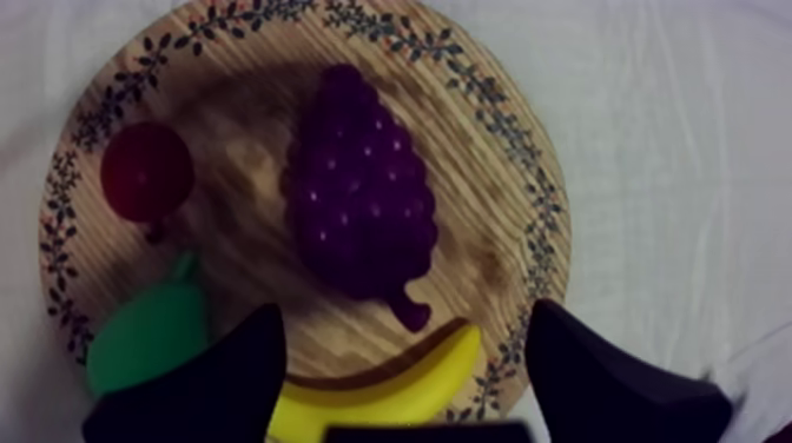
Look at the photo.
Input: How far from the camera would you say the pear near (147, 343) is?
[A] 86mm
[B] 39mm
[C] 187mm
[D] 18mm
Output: [C]
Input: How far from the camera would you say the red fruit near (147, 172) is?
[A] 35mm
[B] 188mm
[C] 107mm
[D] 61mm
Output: [B]
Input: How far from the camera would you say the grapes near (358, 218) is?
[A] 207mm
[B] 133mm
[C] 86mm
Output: [A]
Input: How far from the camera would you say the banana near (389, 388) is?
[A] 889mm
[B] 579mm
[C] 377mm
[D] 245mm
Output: [D]
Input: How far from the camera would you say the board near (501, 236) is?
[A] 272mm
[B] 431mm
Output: [A]
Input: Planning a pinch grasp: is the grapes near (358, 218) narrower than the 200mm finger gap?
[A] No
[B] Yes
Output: [B]
